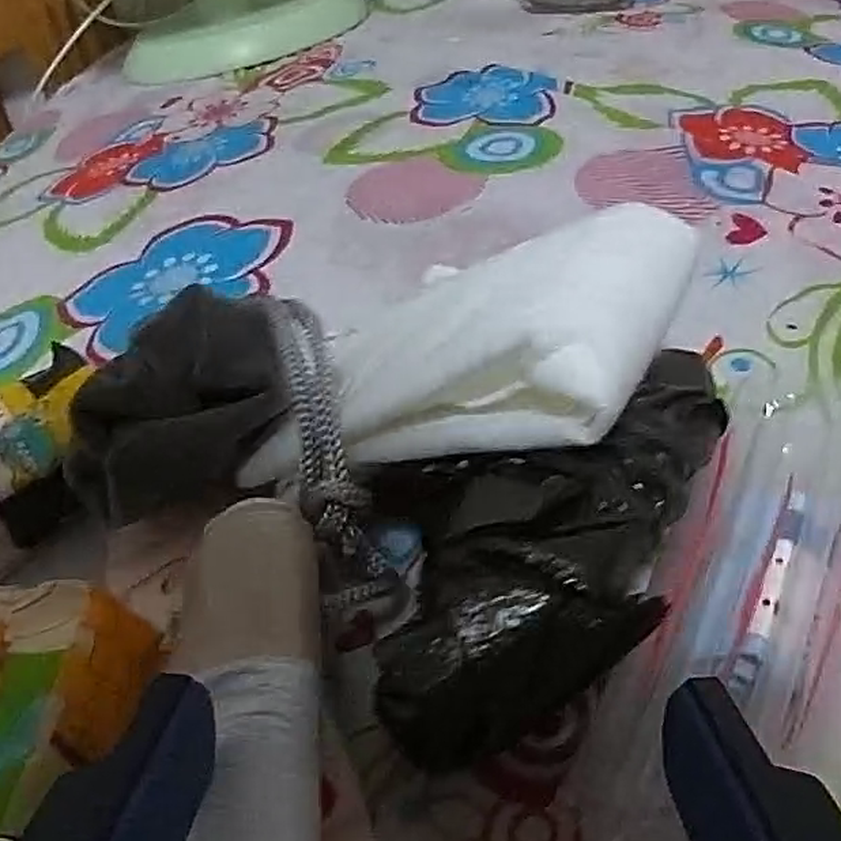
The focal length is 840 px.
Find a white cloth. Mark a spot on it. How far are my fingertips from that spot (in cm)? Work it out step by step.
Where the fingertips would meet: at (443, 708), depth ≈ 12.9 cm
White cloth: at (530, 346), depth ≈ 12.6 cm
Forward = object depth − fingertip depth = 12.6 − 12.9 = -0.3 cm
Right of the fingertips ≈ 1.3 cm
Down from the fingertips ≈ -5.6 cm
Straight-line distance = √(forward² + right² + down²) = √((-0.3)² + 1.3² + (-5.6)²) = 5.8 cm
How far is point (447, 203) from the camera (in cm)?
29.0
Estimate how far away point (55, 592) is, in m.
0.143
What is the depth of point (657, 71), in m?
0.369
